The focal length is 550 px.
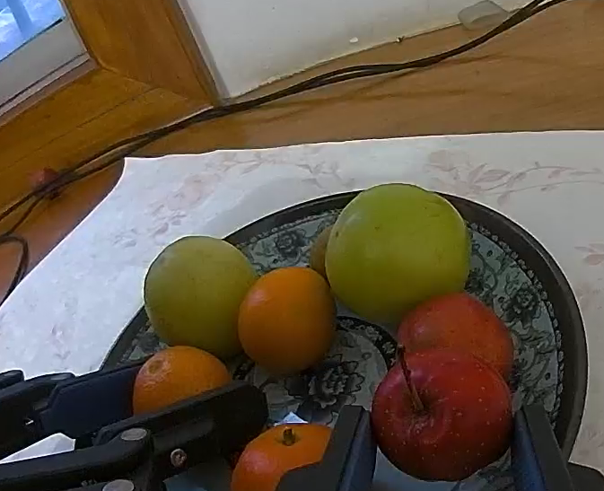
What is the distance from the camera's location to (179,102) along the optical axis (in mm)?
482

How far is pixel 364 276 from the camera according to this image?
161 millimetres

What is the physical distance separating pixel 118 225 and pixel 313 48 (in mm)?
228

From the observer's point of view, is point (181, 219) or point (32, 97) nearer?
point (181, 219)

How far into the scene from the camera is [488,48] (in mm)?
367

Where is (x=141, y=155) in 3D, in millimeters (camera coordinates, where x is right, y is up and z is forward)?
(-145, 78, 473)

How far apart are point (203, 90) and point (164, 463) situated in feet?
1.302

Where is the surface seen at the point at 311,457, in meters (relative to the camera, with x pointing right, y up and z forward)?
(0.001, -0.050, 0.127)

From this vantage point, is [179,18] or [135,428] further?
[179,18]

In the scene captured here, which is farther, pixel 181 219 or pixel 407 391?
pixel 181 219

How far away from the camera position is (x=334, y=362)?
0.590ft

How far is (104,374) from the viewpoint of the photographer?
175 mm

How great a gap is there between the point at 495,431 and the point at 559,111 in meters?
0.221

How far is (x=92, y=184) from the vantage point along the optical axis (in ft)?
1.544

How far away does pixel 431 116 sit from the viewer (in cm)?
31.7

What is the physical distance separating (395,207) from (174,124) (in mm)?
373

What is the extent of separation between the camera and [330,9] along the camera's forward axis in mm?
440
